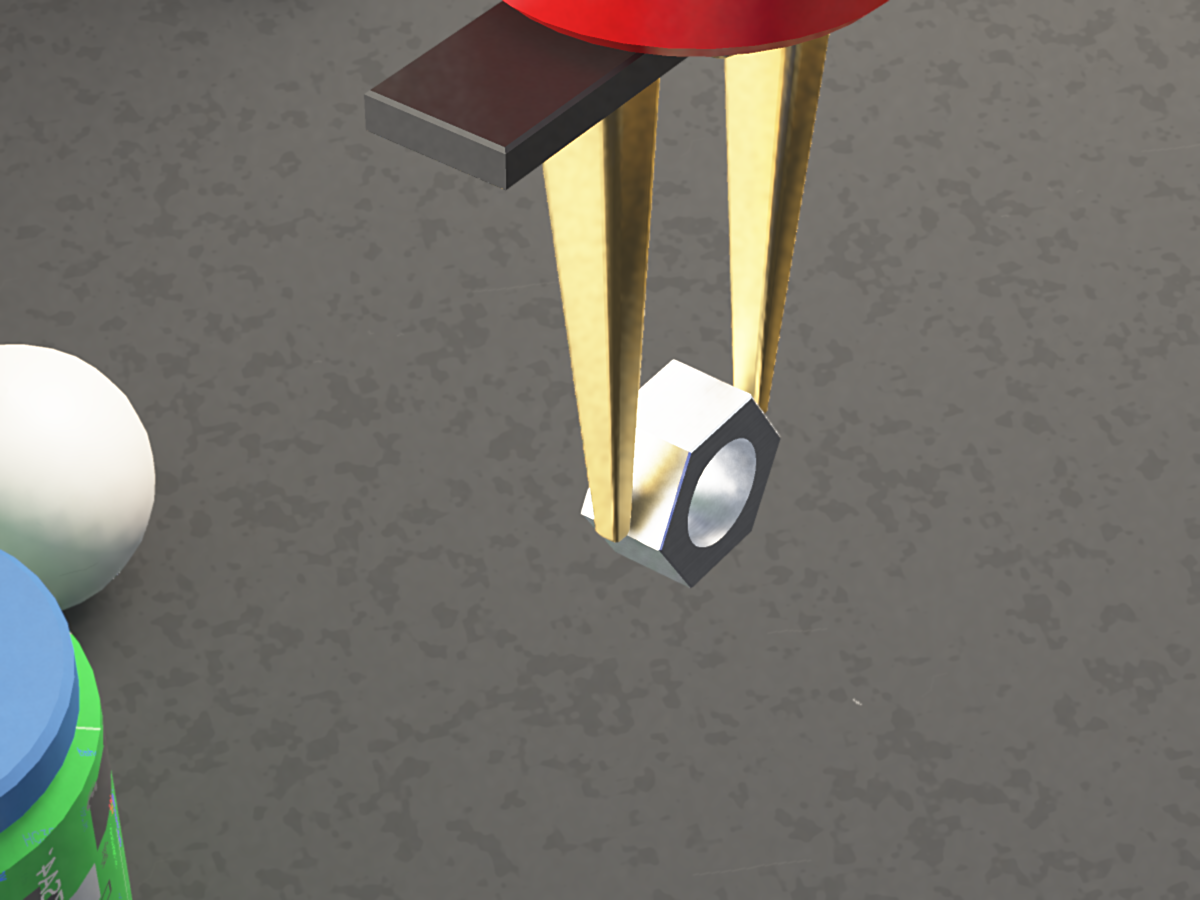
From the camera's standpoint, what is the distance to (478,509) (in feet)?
2.902

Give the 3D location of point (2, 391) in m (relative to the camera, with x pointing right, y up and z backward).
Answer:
(-0.141, 0.014, -0.819)

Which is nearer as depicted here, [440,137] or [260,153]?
[440,137]

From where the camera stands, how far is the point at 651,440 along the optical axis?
18.78 inches

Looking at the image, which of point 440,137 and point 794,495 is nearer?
point 440,137

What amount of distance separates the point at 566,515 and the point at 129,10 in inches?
8.95

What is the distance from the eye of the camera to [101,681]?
2.781 ft

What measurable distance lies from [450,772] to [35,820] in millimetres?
151

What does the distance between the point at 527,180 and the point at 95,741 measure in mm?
290

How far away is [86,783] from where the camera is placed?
71.4 centimetres

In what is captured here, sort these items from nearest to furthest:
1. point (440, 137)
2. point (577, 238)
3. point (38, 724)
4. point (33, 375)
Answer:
1. point (440, 137)
2. point (577, 238)
3. point (38, 724)
4. point (33, 375)

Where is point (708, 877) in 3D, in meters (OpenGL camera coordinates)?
(0.025, -0.100, -0.813)

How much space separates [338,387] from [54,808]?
22.7 cm

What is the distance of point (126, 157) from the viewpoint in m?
0.965

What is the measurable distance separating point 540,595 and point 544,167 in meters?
0.436

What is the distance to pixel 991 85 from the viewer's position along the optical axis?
3.244 feet

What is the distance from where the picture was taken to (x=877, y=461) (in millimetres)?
897

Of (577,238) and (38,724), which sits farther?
(38,724)

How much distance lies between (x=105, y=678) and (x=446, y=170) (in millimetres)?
193

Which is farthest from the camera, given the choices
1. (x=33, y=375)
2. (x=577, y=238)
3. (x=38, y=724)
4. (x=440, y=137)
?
(x=33, y=375)

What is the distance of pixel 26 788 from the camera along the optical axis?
69.5 centimetres

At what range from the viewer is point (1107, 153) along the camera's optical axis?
971 mm

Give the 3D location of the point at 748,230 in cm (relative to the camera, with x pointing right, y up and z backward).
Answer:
(2.1, 3.0, -47.8)
